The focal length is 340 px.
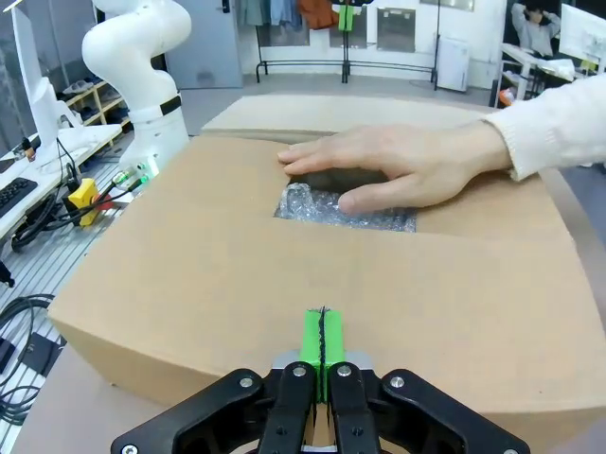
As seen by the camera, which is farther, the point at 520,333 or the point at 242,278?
the point at 242,278

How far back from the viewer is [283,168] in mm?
281

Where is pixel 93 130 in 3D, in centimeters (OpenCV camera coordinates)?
(-66.9, -33.3, 91.1)

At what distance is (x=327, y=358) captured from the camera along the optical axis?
0.112 meters

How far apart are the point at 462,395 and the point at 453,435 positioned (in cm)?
6.7

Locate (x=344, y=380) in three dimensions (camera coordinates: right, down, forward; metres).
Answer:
(0.012, 0.044, 0.097)

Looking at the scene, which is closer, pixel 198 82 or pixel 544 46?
pixel 544 46

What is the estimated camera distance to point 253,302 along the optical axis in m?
0.175

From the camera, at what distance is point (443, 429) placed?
75 mm

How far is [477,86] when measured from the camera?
3.482 metres

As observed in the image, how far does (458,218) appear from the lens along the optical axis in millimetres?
235

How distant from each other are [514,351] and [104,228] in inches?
28.83

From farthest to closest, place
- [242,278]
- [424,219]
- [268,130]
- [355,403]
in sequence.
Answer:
[268,130] > [424,219] > [242,278] > [355,403]

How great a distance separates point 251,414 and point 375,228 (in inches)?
6.54

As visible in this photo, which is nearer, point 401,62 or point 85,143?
point 85,143

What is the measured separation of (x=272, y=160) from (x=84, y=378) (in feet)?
0.864

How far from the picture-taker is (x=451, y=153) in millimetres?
237

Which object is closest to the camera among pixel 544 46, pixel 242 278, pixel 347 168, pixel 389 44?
pixel 242 278

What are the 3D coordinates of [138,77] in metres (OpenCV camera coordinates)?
(-0.301, -0.289, 0.528)

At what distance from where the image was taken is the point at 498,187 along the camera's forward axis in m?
0.260

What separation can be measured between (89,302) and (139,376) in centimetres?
5.6

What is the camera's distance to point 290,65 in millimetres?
3724

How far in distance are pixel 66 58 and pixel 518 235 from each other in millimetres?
3480
